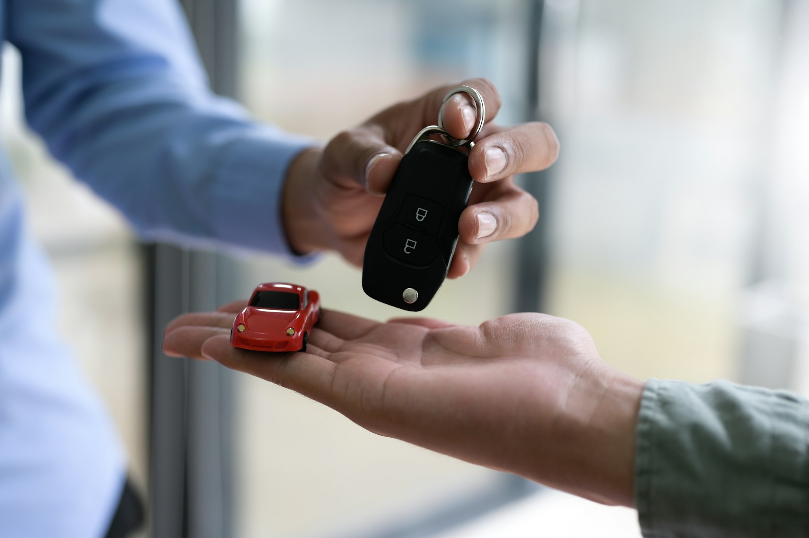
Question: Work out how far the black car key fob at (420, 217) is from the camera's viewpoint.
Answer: roughly 36 centimeters

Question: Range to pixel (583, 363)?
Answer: roughly 34 centimeters

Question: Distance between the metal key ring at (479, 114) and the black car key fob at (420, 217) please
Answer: roughly 5 centimeters

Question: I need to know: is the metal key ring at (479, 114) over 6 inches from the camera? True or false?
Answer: true

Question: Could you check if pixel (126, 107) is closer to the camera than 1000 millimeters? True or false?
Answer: true

